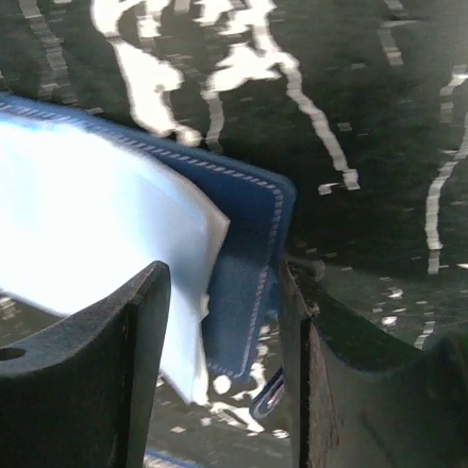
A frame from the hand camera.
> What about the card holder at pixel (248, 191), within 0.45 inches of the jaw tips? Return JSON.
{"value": false}
